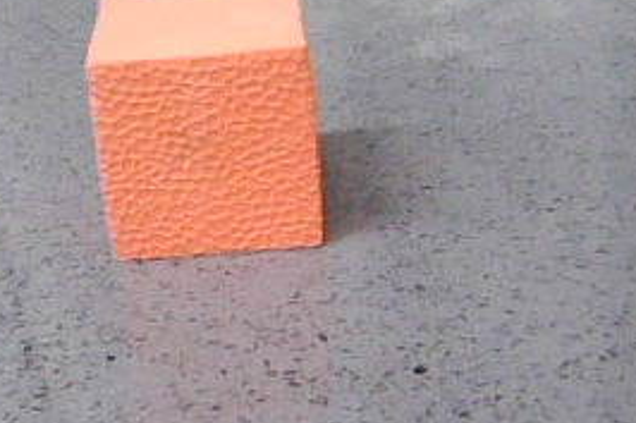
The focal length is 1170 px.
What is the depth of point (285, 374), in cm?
27.6
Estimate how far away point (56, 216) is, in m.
0.362
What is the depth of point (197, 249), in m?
0.330
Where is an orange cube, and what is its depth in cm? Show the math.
Location: (202, 84)
Edges: (97, 128), (316, 111)
Span in the image = √((316 - 97)² + (128 - 111)²) = 220 px
True span ≈ 5.8 cm
Distance = focal length · true span / span in the image = 1170 · 5.8 / 220 = 30.8 cm
